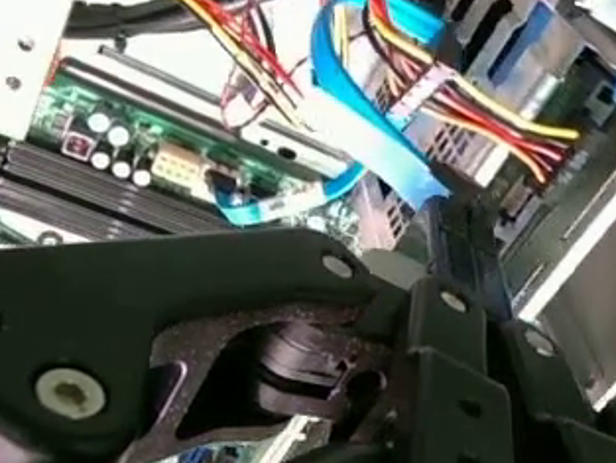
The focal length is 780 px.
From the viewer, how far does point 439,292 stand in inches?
4.80

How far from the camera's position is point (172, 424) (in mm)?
100

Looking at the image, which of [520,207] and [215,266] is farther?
[520,207]

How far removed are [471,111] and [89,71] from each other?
20.1 centimetres

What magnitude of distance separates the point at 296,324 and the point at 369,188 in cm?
20.4

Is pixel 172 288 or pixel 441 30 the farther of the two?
pixel 441 30

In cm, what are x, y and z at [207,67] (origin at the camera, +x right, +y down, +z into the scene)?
(-4.2, -7.0, 35.3)

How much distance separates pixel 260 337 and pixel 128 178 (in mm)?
264

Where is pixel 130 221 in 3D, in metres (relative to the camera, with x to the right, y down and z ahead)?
(-0.081, -0.004, 0.375)

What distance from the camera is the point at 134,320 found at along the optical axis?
8.5cm

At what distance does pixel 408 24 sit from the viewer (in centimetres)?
20.8

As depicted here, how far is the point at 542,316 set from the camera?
333mm

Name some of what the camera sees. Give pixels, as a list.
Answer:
- blue flat cable [372,129]

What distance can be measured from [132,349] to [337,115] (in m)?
0.094

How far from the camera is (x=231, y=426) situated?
0.109 metres

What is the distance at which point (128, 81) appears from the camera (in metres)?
0.353

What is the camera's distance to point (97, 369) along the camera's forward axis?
3.01 inches

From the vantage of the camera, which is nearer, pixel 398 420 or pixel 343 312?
pixel 398 420
